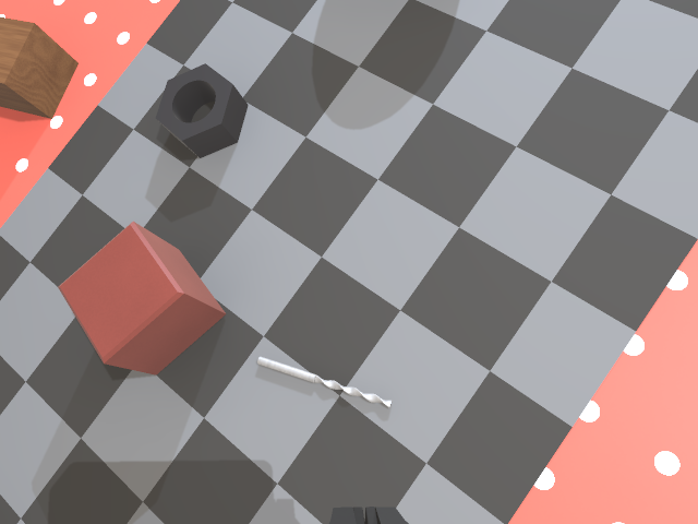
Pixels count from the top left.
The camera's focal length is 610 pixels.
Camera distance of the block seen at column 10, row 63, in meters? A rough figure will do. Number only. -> 0.27
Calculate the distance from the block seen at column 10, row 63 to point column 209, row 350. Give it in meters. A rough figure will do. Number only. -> 0.16
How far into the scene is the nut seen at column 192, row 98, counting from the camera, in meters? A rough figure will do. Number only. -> 0.27
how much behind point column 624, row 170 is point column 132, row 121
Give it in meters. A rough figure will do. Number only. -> 0.06
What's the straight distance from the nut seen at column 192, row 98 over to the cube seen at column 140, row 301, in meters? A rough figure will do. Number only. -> 0.10
